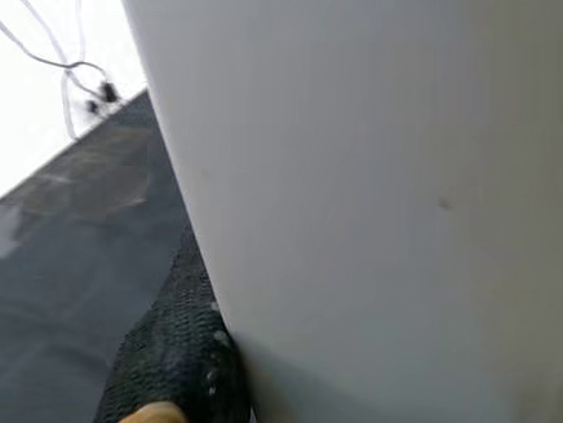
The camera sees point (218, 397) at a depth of 61 mm.
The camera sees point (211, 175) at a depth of 61 mm.
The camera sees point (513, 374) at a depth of 62 mm.
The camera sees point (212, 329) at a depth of 64 mm.
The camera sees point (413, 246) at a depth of 58 mm.
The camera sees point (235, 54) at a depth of 52 mm.
